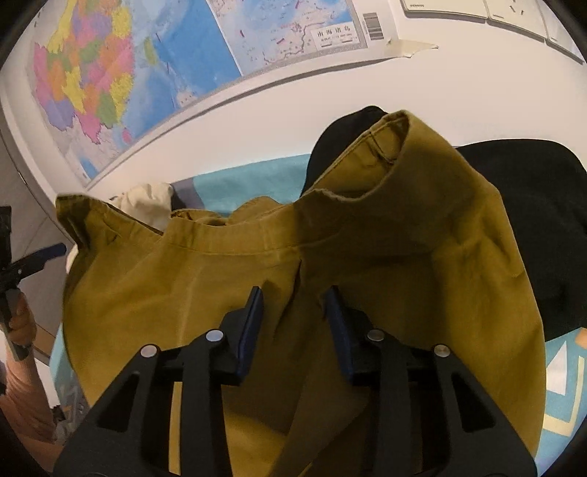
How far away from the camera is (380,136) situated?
11.7 cm

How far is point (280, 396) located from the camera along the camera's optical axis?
0.324ft

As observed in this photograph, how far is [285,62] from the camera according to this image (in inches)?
7.30

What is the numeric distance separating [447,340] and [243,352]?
0.331 feet

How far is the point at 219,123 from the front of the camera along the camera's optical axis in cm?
26.4

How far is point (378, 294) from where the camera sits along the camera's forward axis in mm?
118

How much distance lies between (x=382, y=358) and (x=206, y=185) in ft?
1.149

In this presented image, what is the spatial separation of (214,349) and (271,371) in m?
0.046

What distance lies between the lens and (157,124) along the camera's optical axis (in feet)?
0.909

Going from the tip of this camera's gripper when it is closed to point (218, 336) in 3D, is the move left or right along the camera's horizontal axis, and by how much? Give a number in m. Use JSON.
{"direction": "left", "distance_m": 0.032}

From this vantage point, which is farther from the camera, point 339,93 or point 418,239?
point 339,93

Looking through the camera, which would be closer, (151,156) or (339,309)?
(339,309)

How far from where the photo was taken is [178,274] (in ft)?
0.553

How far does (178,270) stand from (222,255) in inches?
1.84

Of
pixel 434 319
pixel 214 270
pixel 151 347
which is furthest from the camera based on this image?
pixel 214 270

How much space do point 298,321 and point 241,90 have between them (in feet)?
0.828

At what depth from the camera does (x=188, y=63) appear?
0.197m

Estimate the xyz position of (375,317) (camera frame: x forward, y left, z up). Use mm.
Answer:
(110, -43, -42)

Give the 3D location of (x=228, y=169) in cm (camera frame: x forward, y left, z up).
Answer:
(31.2, 9.9, 10.3)

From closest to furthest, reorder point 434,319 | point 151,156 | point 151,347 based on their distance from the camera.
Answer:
point 151,347 → point 434,319 → point 151,156

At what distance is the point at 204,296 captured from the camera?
5.83 inches

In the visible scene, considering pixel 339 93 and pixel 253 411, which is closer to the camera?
pixel 253 411

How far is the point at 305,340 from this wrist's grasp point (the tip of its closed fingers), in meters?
0.024

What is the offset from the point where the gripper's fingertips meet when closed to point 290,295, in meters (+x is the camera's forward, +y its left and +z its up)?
(0.005, 0.004, 0.002)

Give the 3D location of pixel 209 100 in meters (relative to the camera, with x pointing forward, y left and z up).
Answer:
(0.238, 0.112, 0.181)

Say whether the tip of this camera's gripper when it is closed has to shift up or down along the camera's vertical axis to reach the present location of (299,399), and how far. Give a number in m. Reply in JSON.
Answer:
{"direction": "down", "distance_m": 0.048}

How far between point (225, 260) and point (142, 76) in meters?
0.317
